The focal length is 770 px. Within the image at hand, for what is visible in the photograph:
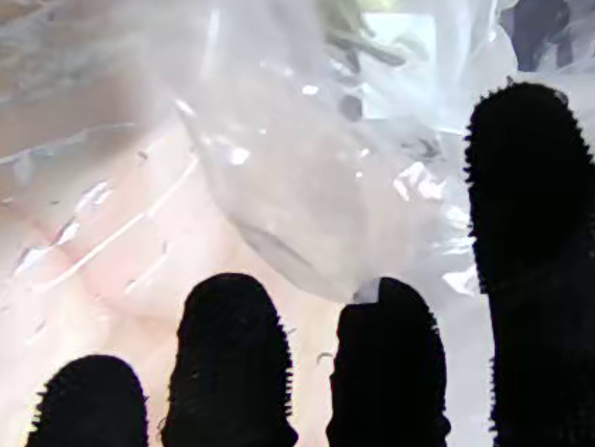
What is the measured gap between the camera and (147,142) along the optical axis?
13.52 inches

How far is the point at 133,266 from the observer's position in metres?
0.34

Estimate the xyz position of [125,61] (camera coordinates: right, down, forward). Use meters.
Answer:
(-0.067, -0.064, 0.323)

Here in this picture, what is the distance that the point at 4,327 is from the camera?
10.55 inches

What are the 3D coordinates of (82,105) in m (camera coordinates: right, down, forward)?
(-0.078, -0.043, 0.300)

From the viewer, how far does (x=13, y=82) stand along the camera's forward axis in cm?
26.5

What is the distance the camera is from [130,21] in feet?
1.05

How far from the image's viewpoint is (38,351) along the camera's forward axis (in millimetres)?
283

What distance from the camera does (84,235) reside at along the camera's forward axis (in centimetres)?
30.4

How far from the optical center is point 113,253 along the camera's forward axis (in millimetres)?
323

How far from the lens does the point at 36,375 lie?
0.28 meters

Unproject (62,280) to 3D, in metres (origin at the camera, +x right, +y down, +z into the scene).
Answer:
(-0.084, 0.021, 0.295)
